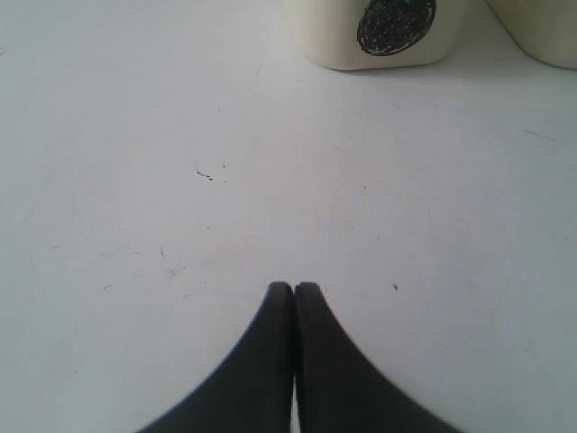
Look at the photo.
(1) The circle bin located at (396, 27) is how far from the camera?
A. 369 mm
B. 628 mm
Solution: A
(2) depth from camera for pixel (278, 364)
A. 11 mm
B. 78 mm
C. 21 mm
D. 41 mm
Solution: B
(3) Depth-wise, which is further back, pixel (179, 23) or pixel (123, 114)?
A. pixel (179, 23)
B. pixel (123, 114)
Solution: A
